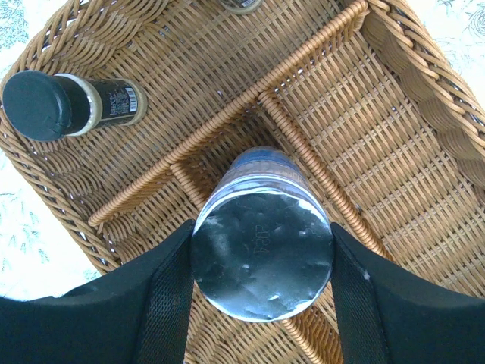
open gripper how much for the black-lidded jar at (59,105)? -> 3.9 cm
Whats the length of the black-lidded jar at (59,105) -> 10.3 cm
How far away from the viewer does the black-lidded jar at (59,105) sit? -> 18.7 cm
